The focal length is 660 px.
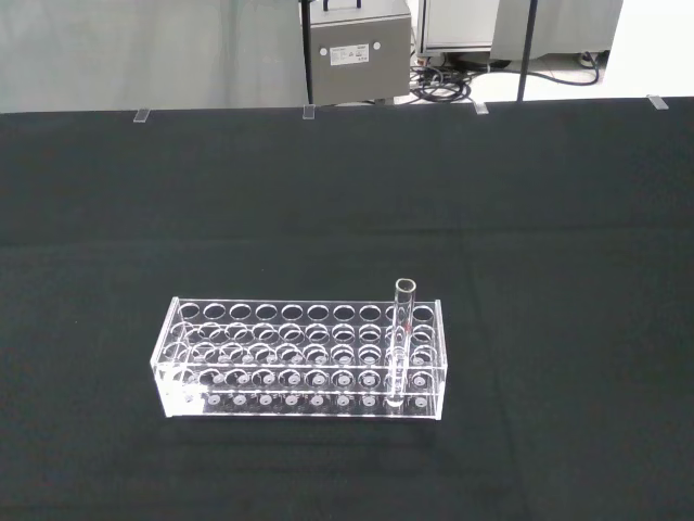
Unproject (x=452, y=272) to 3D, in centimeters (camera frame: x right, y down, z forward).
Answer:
(11.6, 1.3, 74.7)

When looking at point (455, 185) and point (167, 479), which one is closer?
point (167, 479)

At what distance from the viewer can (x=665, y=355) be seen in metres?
0.652

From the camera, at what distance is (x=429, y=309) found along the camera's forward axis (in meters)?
0.604

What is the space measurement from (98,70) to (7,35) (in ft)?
0.634

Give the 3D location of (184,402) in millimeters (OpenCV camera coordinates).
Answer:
(-149, 127, 599)

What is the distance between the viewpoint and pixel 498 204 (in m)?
0.849

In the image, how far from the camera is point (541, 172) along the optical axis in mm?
906

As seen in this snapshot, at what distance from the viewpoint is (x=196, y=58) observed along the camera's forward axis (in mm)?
1602

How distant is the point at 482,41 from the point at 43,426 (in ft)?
6.857

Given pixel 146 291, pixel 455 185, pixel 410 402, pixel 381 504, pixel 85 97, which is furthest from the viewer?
pixel 85 97

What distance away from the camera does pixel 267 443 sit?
0.579 meters

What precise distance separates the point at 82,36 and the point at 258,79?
0.429m

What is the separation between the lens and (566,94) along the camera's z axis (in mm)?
2391

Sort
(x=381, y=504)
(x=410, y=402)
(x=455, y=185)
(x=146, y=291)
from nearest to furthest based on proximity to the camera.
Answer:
(x=381, y=504) → (x=410, y=402) → (x=146, y=291) → (x=455, y=185)

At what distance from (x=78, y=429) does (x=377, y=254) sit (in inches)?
14.31

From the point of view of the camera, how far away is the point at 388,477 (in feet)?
1.814

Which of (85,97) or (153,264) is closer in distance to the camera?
(153,264)

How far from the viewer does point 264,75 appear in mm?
1713

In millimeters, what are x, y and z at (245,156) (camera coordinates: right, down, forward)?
(-149, -149, 942)

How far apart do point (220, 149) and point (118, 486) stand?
0.537 m

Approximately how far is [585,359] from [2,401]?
0.551 meters
